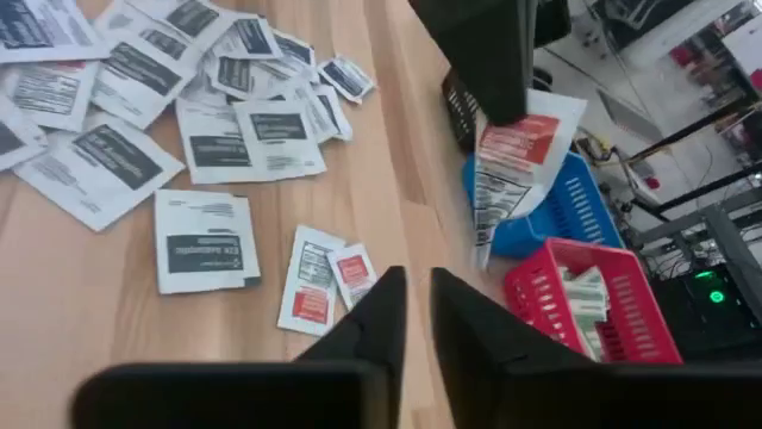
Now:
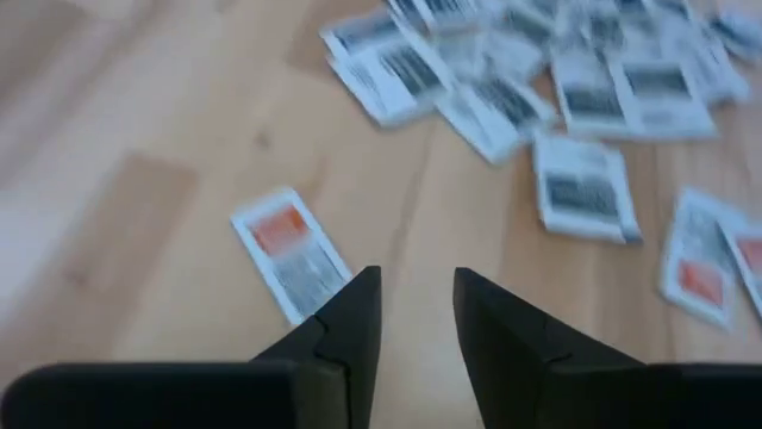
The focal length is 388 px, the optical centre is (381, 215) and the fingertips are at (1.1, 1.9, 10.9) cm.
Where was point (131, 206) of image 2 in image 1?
out of view
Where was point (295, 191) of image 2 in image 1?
out of view
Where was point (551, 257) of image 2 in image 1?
[174, 318]
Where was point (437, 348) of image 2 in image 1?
out of view
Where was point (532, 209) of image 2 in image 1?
[152, 273]
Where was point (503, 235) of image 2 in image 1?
[115, 307]
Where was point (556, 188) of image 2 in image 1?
[176, 246]
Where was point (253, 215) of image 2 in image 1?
out of view
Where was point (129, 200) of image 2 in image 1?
out of view
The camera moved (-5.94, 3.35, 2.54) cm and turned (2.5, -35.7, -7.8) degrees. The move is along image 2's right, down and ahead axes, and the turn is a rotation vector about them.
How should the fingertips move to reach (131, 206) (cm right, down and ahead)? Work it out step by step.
Same point in image 1: out of view, so can't triangulate
Depth by eye ~ 16.3 cm
Right of the camera = (x - centre x) * depth / focal length = (131 - 381) * 16.3 / 388 = -10.5 cm
Down from the camera = (y - centre y) * depth / focal length = (206 - 215) * 16.3 / 388 = -0.4 cm
From the fingertips = (right, down, depth) - fingertips = (-10.5, -0.4, 16.3) - (1.1, 1.9, 10.9) = (-11.6, -2.3, 5.4) cm
Between the fingers? no
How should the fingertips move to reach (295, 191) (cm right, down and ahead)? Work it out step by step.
Same point in image 1: out of view, so can't triangulate
Depth by eye ~ 17.5 cm
Right of the camera = (x - centre x) * depth / focal length = (295 - 381) * 17.5 / 388 = -3.9 cm
Down from the camera = (y - centre y) * depth / focal length = (191 - 215) * 17.5 / 388 = -1.1 cm
From the fingertips = (right, down, depth) - fingertips = (-3.9, -1.1, 17.5) - (1.1, 1.9, 10.9) = (-5.0, -3.0, 6.6) cm
Between the fingers? no
